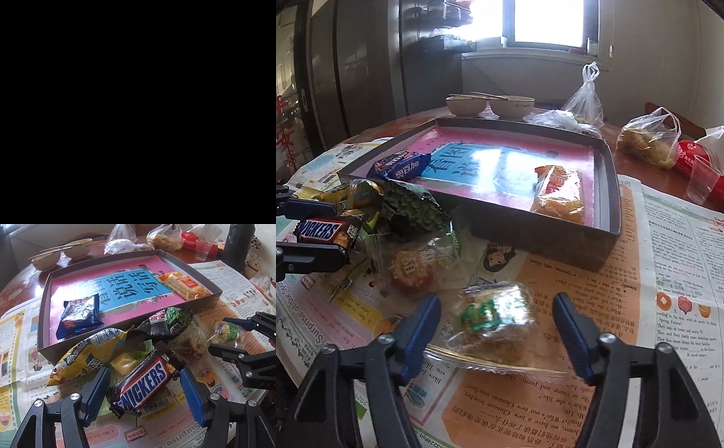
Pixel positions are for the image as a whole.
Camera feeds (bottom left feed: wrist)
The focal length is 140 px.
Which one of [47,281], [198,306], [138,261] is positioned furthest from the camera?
[138,261]

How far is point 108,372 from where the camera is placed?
0.113m

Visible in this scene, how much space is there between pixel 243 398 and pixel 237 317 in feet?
0.552

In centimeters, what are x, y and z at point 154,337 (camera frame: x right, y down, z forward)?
(1.8, 0.1, 14.2)

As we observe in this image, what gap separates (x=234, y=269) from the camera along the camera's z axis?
378 mm

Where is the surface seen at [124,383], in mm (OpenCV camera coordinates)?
(-11, 37, 102)

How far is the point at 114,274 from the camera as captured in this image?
27.6cm

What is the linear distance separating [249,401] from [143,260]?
1.199 feet

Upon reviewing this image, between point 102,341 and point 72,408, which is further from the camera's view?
point 102,341

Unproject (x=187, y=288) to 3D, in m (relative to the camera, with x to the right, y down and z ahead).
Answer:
(0.083, -0.081, 0.212)

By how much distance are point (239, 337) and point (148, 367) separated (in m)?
0.139

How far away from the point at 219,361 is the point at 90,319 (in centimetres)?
18.4

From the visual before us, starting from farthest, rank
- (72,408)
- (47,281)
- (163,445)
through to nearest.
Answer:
(47,281) → (163,445) → (72,408)

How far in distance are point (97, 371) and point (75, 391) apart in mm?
38

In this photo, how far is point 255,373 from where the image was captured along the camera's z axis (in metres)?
0.095

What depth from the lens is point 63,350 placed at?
0.458ft

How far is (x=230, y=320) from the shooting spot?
7.11 inches

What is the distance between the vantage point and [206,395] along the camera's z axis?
0.073 m

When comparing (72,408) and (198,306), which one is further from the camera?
(198,306)

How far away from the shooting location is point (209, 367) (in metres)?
0.158

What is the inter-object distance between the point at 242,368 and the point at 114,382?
0.449ft

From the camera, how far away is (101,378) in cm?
9.8

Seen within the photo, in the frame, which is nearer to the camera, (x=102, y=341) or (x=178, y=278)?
(x=102, y=341)
